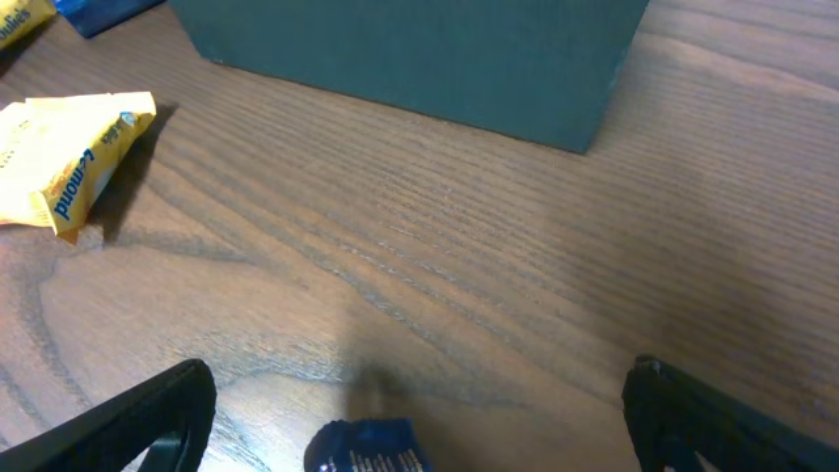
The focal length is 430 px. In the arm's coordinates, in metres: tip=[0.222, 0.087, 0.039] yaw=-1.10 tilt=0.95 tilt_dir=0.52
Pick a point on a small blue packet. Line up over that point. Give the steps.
Small blue packet: pixel (369, 445)
Where the gripper would land: (426, 417)
Gap right in the picture ≈ -0.016 m
Gap up in the picture ≈ -0.009 m
Picture right, in the arm's axes = (cos(yaw), sin(yaw)) = (cos(-1.10), sin(-1.10)) = (0.454, -0.891)
Picture up, in the arm's axes = (-sin(yaw), cos(yaw)) = (0.891, 0.454)
Move = gap right × picture right + gap up × picture up = -0.016 × (0.454, -0.891) + (-0.009) × (0.891, 0.454) = (-0.015, 0.010) m
Target = tip + move = (0.222, 0.087) + (-0.015, 0.010) = (0.207, 0.097) m
Distance to move = √((-0.015)² + 0.010²) = 0.018 m
Already lined up (within 0.02 m)? 0.018 < 0.02, so yes
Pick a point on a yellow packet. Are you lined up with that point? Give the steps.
Yellow packet: pixel (68, 137)
Where the gripper would land: (426, 417)
Gap right in the picture ≈ -0.147 m
Gap up in the picture ≈ 0.104 m
Picture right, in the arm's axes = (cos(yaw), sin(yaw)) = (cos(-1.10), sin(-1.10)) = (0.454, -0.891)
Picture up, in the arm's axes = (-sin(yaw), cos(yaw)) = (0.891, 0.454)
Move = gap right × picture right + gap up × picture up = -0.147 × (0.454, -0.891) + 0.104 × (0.891, 0.454) = (0.026, 0.178) m
Target = tip + move = (0.222, 0.087) + (0.026, 0.178) = (0.248, 0.265) m
Distance to move = √(0.026² + 0.178²) = 0.180 m
Lined up (within 0.02 m)? 0.180 ≥ 0.02, so no
